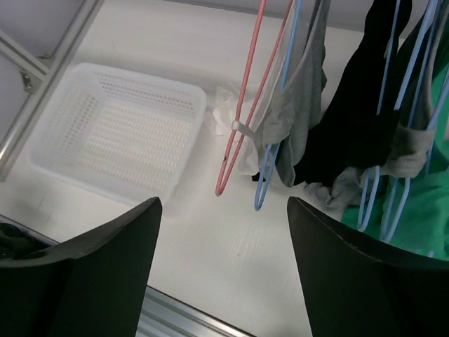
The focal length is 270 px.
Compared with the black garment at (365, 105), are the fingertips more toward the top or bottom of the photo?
Bottom.
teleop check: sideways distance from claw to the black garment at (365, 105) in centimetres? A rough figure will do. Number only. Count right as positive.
+17
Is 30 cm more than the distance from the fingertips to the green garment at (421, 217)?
Yes.
